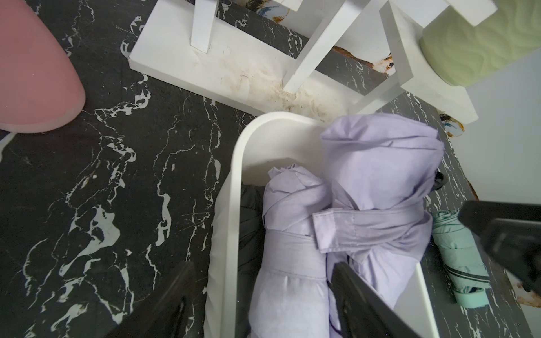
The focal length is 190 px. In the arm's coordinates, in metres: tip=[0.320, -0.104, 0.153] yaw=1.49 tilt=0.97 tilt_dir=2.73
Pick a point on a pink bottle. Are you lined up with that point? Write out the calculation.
Pink bottle: at (42, 92)
Going straight down, the gripper lands at: (211, 263)
Offset right in the image ≈ -0.164 m
Offset up in the image ≈ 0.125 m
Image right, in the arm's axes = (cos(yaw), sin(yaw)) = (cos(1.49), sin(1.49)) = (0.081, 0.997)
Image up, in the arm's axes = (-sin(yaw), cos(yaw)) = (-0.997, 0.081)
Move = offset right × image right + offset up × image up = -0.164 × (0.081, 0.997) + 0.125 × (-0.997, 0.081) = (-0.138, -0.153) m
New position = tip + move = (0.320, -0.104) + (-0.138, -0.153) = (0.182, -0.257) m
Length of the move = √((-0.138)² + (-0.153)²) = 0.206 m
Lined up (within 0.02 m)? 0.206 ≥ 0.02, so no
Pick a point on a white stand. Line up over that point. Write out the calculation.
White stand: at (344, 13)
Going straight down, the gripper lands at: (211, 263)
Offset right in the image ≈ 0.098 m
Offset up in the image ≈ 0.250 m
Image right, in the arm's axes = (cos(yaw), sin(yaw)) = (cos(1.49), sin(1.49)) = (0.081, 0.997)
Image up, in the arm's axes = (-sin(yaw), cos(yaw)) = (-0.997, 0.081)
Move = offset right × image right + offset up × image up = 0.098 × (0.081, 0.997) + 0.250 × (-0.997, 0.081) = (-0.241, 0.118) m
New position = tip + move = (0.320, -0.104) + (-0.241, 0.118) = (0.079, 0.014) m
Length of the move = √((-0.241)² + 0.118²) = 0.268 m
Already lined up (within 0.02 m)? 0.268 ≥ 0.02, so no
